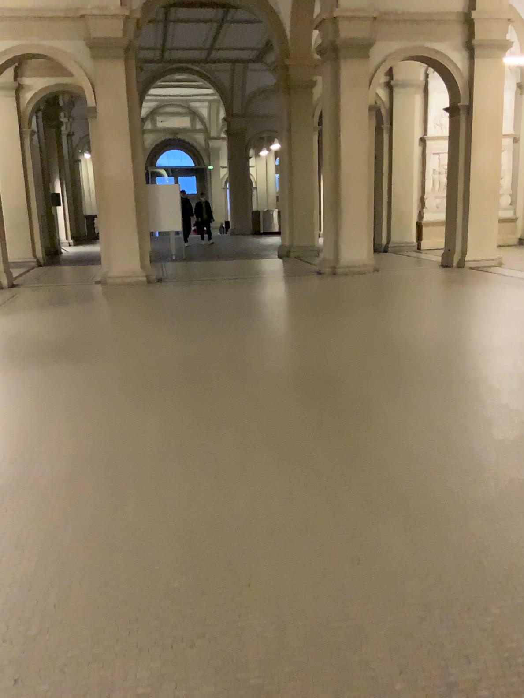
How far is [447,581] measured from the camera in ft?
8.93

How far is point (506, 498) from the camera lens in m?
3.45

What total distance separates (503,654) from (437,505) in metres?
1.15

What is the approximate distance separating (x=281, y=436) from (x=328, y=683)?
2410mm

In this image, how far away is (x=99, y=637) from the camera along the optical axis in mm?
2442

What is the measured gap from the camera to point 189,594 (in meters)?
2.70

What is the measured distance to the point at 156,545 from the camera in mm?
3088

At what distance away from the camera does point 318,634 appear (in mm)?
2414

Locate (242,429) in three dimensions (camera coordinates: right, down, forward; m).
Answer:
(-0.13, 0.54, 4.68)

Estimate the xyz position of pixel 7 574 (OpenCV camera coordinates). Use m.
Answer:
(-1.05, 0.93, 2.89)

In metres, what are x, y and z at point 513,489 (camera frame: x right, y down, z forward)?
(1.29, 0.72, 3.56)

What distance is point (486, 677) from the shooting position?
2176 millimetres

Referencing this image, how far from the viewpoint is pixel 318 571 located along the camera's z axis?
2831 millimetres

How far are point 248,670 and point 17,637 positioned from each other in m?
0.85

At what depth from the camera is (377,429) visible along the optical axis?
457 centimetres

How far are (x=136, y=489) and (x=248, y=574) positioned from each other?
110 cm
